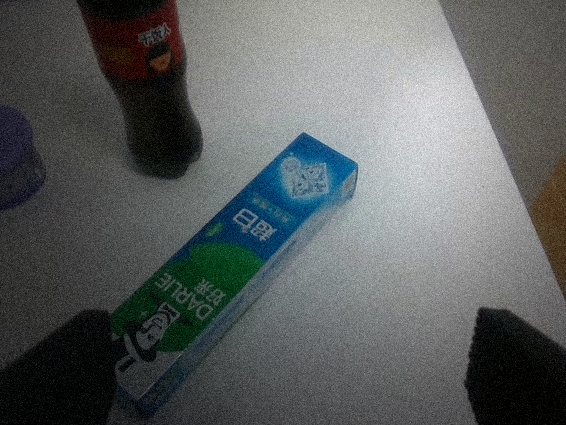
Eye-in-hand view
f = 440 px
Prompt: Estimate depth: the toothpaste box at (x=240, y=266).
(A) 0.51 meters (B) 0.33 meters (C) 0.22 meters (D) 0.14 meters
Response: B

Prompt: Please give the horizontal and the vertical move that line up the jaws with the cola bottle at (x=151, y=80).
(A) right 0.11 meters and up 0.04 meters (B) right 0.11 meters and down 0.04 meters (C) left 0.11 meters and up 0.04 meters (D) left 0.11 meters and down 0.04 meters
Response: C

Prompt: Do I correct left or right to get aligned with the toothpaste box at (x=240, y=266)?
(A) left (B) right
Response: A

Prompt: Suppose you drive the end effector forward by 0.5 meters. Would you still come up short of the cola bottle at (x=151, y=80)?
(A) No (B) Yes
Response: A

